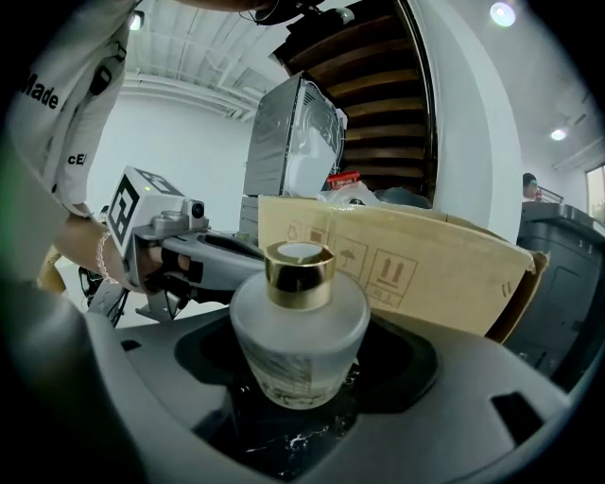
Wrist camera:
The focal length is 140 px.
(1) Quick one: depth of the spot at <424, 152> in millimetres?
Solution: 1137
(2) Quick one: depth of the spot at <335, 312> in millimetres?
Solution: 82
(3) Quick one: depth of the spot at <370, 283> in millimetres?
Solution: 177
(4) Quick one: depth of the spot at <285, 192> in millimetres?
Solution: 764
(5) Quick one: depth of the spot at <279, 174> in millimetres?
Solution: 751
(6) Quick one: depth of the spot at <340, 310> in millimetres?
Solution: 84
